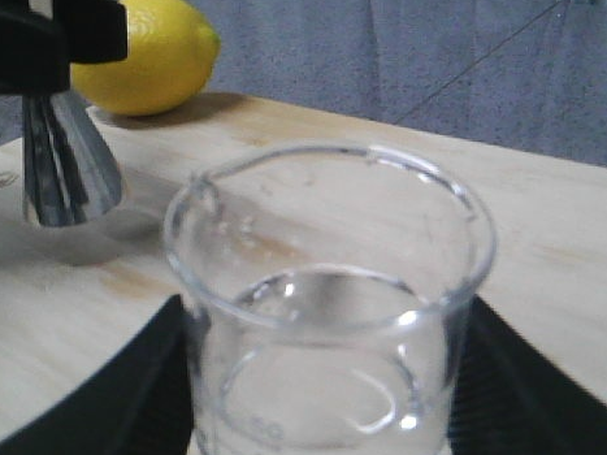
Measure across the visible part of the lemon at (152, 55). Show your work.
Physical span ~ 7.4 cm
Opposite edges: (111, 112), (190, 4)
Span in the image = sqrt((190 - 111)**2 + (112 - 4)**2) = 134 px
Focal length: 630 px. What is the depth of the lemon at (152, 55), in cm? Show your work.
Depth = focal length * physical span / span in the image = 630 * 7.4 / 134 = 34.8 cm
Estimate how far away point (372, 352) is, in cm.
8.2
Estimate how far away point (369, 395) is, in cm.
8.8
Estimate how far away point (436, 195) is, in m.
0.106
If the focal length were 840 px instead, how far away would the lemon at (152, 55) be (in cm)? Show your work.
Depth = focal length * physical span / span in the image = 840 * 7.4 / 134 = 46.4 cm
